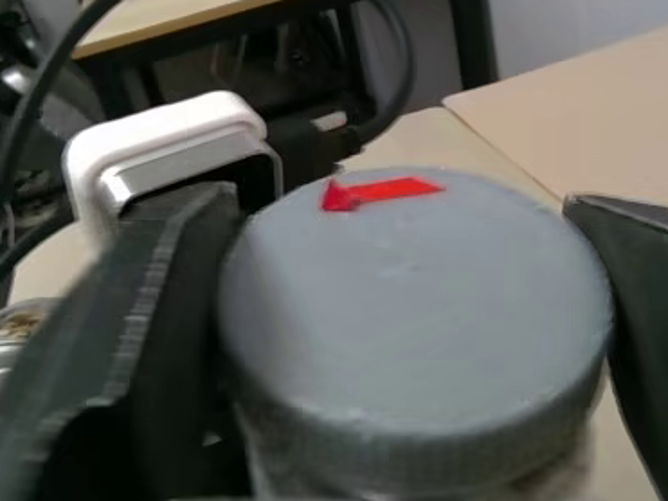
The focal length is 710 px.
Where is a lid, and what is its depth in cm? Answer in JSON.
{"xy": [411, 294], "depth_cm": 8.3}
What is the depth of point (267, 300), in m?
0.08
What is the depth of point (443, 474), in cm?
6.8
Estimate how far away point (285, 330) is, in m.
0.08
